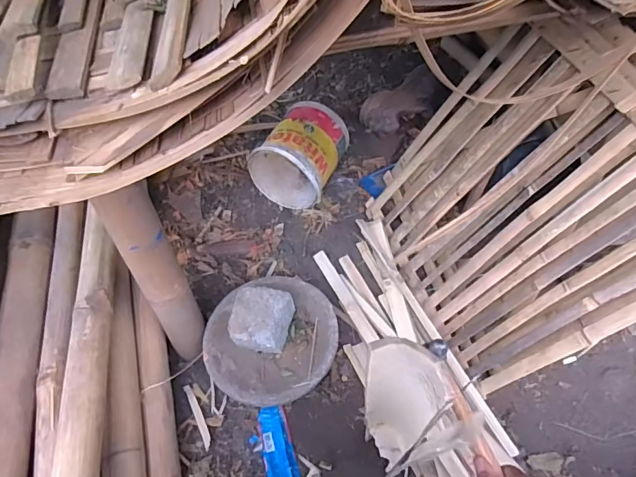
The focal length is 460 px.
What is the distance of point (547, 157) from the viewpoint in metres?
0.729

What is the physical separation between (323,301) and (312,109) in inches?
17.51

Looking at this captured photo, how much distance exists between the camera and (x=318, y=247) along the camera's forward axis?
40.39 inches

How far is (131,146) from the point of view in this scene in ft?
0.975

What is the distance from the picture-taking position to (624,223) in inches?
25.03

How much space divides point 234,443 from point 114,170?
640 millimetres

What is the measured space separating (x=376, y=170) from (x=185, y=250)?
1.608 feet

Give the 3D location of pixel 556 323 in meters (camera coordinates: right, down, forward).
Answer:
(0.364, 0.129, 0.703)

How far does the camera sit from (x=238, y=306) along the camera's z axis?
2.753 ft

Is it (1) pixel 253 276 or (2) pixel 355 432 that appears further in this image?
(1) pixel 253 276

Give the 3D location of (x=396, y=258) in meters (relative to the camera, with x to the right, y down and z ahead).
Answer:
(0.166, 0.043, 0.976)

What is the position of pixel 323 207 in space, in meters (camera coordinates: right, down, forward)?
(0.014, -0.073, 1.082)

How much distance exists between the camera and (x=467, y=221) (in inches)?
33.56

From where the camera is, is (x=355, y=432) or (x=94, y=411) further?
(x=355, y=432)

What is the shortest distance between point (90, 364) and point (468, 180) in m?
0.713

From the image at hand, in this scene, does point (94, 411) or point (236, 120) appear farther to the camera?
point (94, 411)

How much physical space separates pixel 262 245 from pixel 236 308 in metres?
0.236

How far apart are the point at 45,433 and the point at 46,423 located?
0.047 ft

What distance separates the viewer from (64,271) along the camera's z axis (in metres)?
0.872

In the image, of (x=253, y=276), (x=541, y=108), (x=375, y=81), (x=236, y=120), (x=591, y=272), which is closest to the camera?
(x=236, y=120)

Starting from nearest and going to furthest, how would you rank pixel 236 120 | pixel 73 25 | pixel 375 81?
pixel 236 120, pixel 73 25, pixel 375 81

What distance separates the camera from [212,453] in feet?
2.628

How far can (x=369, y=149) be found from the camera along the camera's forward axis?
3.946 ft
